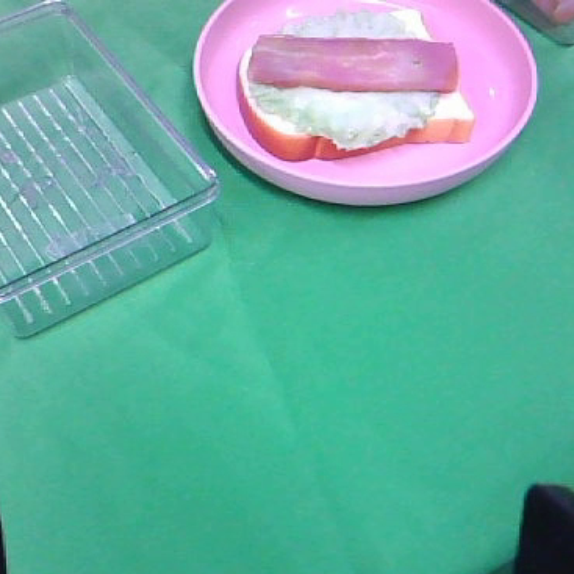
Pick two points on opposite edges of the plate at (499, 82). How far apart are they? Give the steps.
Actual size ~ 19.8 cm
Opposite edges: (200, 102), (534, 102)
Size in the image = 534 - 200 = 334 px
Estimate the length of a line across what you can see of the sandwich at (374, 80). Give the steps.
Actual size ~ 13.3 cm
Opposite edges: (240, 98), (457, 69)
Size in the image = sqrt((457 - 240)**2 + (98 - 69)**2) = 219 px
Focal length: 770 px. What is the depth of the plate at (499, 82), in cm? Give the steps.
Depth = focal length * actual size / size in the image = 770 * 19.8 / 334 = 45.6 cm
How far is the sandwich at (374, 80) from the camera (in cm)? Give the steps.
Depth = focal length * actual size / size in the image = 770 * 13.3 / 219 = 46.8 cm
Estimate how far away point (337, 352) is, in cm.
40.6
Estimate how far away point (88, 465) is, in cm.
37.3
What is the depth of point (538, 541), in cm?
11.3
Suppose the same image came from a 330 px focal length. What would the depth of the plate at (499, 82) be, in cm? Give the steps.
Depth = focal length * actual size / size in the image = 330 * 19.8 / 334 = 19.6 cm
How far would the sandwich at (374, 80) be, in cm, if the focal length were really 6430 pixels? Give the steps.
Depth = focal length * actual size / size in the image = 6430 * 13.3 / 219 = 390.5 cm
